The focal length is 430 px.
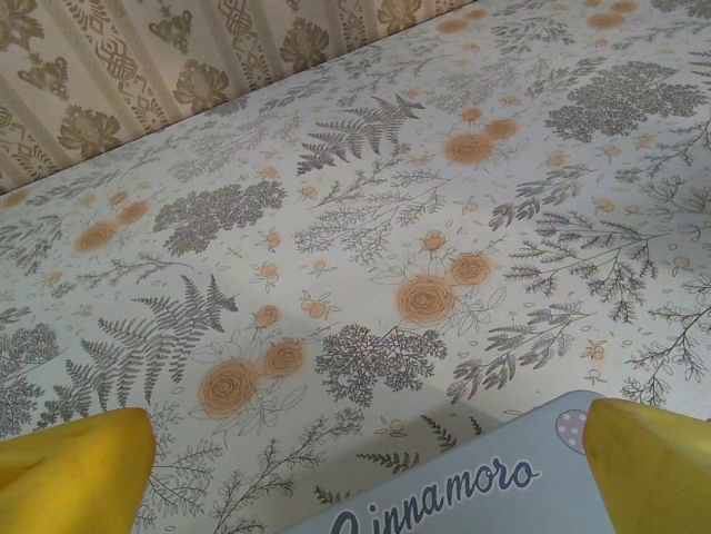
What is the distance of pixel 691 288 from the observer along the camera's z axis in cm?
27.5

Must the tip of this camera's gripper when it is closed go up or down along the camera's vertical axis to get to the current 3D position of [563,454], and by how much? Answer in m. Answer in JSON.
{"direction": "down", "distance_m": 0.035}

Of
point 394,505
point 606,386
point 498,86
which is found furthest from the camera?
point 498,86

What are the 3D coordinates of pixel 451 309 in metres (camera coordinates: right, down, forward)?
(0.063, 0.029, 0.297)

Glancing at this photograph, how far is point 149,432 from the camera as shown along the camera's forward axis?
9.5cm

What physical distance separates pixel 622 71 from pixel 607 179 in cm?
17.1

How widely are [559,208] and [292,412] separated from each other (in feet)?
0.819

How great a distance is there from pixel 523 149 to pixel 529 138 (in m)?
0.018

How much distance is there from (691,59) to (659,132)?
0.427ft

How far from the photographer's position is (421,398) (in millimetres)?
261

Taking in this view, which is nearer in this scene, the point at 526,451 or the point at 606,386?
the point at 526,451

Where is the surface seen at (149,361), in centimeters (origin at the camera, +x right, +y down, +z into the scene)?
(-15.3, 6.8, 31.4)

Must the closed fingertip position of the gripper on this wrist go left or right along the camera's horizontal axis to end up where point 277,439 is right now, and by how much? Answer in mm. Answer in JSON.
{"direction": "left", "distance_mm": 51}

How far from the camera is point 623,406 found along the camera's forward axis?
8.4 centimetres

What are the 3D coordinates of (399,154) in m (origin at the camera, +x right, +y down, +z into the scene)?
(0.038, -0.109, 0.416)

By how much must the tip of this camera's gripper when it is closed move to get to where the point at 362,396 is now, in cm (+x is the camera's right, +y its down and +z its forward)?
(0.0, 4.6, 17.5)

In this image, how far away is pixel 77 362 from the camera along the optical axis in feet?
1.067

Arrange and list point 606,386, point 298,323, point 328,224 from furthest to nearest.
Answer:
point 328,224 → point 298,323 → point 606,386

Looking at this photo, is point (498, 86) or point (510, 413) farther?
point (498, 86)

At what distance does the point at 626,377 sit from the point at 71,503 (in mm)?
269

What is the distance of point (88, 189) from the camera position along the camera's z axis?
18.67 inches

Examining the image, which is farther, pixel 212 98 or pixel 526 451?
pixel 212 98

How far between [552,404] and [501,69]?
421 mm

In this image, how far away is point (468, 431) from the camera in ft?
0.803

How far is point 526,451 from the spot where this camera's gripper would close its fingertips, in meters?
0.100

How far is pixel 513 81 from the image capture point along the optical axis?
461 millimetres

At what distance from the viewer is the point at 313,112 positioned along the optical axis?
1.613 ft
